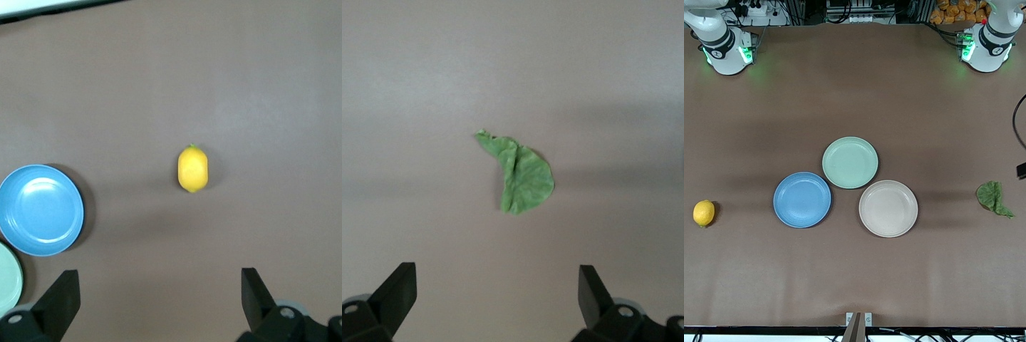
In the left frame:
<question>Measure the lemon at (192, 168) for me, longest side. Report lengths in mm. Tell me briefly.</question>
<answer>Based on the photo, the length of the lemon at (192, 168) is estimated at 93 millimetres.</answer>
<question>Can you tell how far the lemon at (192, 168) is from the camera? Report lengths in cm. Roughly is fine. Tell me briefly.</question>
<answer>The depth of the lemon at (192, 168) is 51 centimetres.</answer>
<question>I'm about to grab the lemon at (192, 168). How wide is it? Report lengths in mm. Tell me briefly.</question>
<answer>For the lemon at (192, 168), the width is 58 millimetres.</answer>
